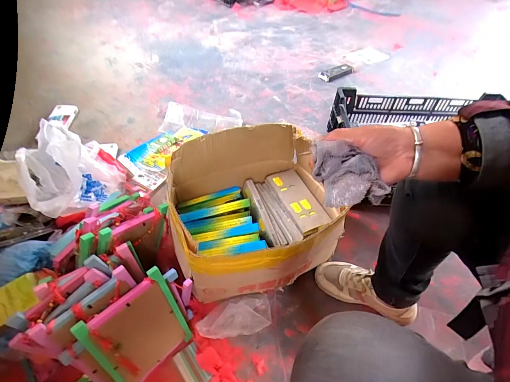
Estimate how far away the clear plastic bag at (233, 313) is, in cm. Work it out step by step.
Endpoints: (195, 325), (271, 314)
True size ≈ 17.3 cm
Size in the image = sqrt((271 - 195)^2 + (325 - 314)^2) = 77 px
Focal length ≈ 280 px
Distance from the camera = focal length * true size / size in the image = 280 * 17.3 / 77 = 62.9 cm
